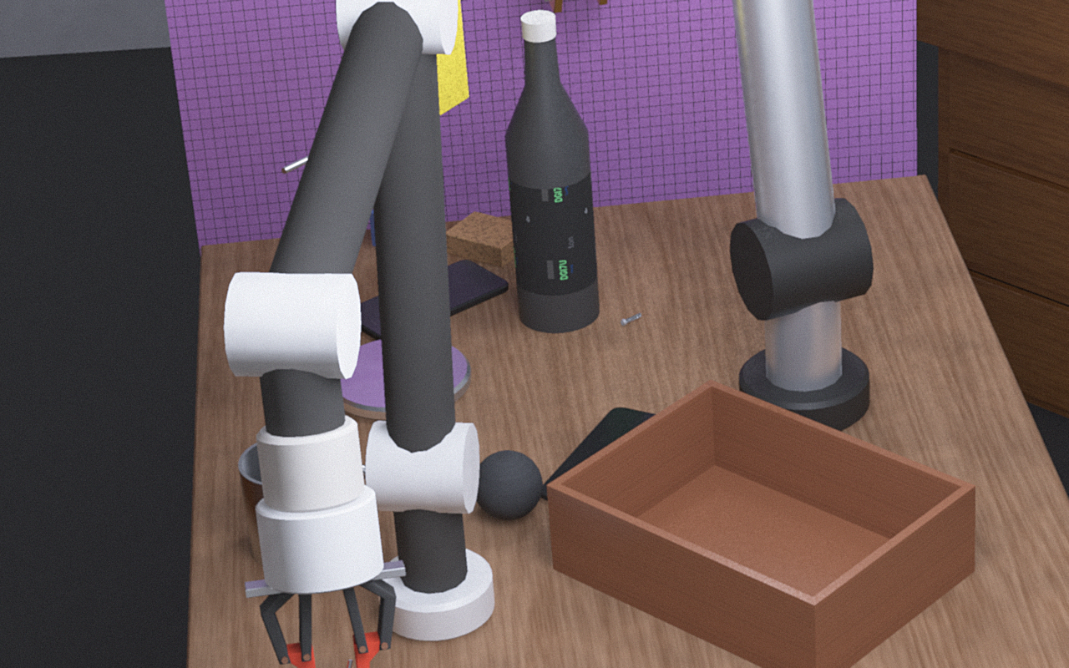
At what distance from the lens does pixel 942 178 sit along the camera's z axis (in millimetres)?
3727

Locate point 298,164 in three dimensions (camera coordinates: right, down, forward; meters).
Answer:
(-0.197, -0.141, 2.455)

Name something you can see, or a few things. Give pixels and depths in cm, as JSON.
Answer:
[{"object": "bin", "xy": [766, 522], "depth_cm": 242.2}, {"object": "box", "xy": [482, 239], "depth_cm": 284.4}]

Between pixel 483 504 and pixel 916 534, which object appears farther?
pixel 483 504

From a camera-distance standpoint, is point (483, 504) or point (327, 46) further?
point (327, 46)

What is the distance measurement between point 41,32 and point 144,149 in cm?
44.0

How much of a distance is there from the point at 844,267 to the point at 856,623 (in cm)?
36.7

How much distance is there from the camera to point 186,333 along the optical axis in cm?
408.0

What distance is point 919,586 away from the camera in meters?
2.29

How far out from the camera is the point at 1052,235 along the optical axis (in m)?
3.62

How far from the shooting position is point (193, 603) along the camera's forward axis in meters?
2.38

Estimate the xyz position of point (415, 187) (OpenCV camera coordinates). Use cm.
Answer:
(-8.8, -10.8, 217.9)

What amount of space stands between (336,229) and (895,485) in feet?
1.96

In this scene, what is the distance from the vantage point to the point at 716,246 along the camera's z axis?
9.333 feet

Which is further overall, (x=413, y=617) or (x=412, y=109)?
(x=413, y=617)

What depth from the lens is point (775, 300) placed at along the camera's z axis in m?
2.46

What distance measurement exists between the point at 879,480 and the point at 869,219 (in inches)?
21.88

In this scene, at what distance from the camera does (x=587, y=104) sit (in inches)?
117.76
